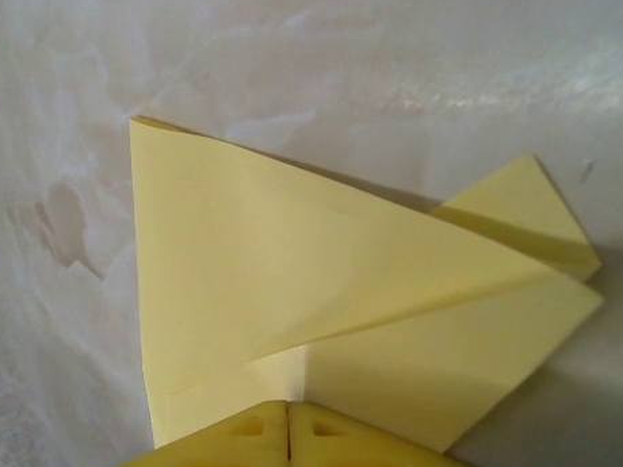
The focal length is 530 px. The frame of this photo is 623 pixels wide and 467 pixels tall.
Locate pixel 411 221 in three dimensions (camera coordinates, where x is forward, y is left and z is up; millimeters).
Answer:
(65, -12, 1)

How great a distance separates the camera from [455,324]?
65 millimetres

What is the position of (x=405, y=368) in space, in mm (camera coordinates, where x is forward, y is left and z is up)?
(72, -12, -18)

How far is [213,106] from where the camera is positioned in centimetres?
8.7

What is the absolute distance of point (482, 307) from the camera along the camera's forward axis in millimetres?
62

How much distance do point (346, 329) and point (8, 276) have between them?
7.64 inches

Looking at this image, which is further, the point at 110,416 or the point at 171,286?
the point at 110,416

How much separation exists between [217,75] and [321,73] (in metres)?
0.023

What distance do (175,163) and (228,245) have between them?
0.019m

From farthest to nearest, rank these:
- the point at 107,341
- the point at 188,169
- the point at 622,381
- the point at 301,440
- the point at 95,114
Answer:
the point at 107,341 > the point at 95,114 > the point at 188,169 > the point at 301,440 > the point at 622,381

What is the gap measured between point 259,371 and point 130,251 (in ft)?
0.160

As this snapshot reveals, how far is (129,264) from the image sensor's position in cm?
12.8

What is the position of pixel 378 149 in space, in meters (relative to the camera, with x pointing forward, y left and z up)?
(0.066, -0.008, 0.010)

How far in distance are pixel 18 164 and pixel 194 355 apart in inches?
4.06

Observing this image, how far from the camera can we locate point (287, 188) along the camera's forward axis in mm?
79

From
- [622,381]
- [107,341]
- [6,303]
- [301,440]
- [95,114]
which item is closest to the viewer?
[622,381]

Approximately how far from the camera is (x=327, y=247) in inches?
3.00

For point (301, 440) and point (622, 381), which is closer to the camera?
point (622, 381)

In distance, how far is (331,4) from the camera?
0.065 m

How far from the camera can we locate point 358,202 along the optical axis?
2.76 inches

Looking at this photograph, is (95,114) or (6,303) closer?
(95,114)

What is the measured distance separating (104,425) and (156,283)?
90 mm

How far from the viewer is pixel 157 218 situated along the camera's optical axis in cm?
10.9
